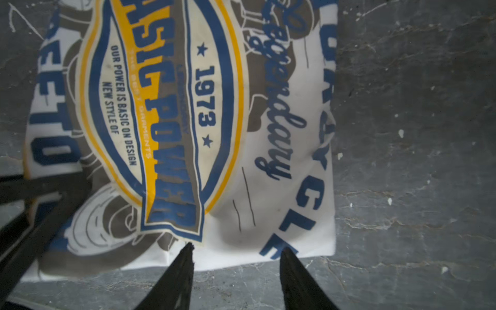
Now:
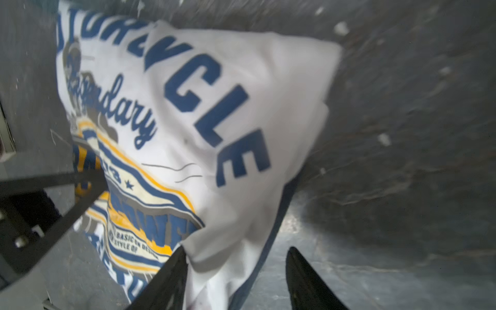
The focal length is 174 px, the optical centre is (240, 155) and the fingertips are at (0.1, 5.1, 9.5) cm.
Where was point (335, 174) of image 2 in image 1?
[357, 209]
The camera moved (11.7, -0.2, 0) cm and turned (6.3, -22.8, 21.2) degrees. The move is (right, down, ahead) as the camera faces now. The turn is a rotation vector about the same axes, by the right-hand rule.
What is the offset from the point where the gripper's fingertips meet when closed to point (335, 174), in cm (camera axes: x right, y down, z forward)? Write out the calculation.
Same point in image 1: (357, 209)
Lens distortion: small
With the camera's turn undone = (357, 209) rotated by (-6.3, 22.8, -21.2) degrees = (541, 175)
Parallax in x = 541 - 335 = 206 px
Pixels from centre = 541 - 240 = 301 px
Depth = (focal length * move right - pixels from centre * move ahead) / parallax = (174 * 11.7 - 301 * 0) / 206 = (2035.8 - 0) / 206 = 2035.8 / 206 = 9.9 cm
Right of the camera = (x - centre x) * depth / focal length = (335 - 240) * 9.9 / 174 = 5.4 cm
Down from the camera = (y - centre y) * depth / focal length = (174 - 155) * 9.9 / 174 = 1.1 cm
Offset = (right, down, depth) - fingertips = (5.4, 1.1, 9.9) - (0.1, 5.1, 9.5) = (5.3, -4.0, 0.4) cm
Between the fingers? no
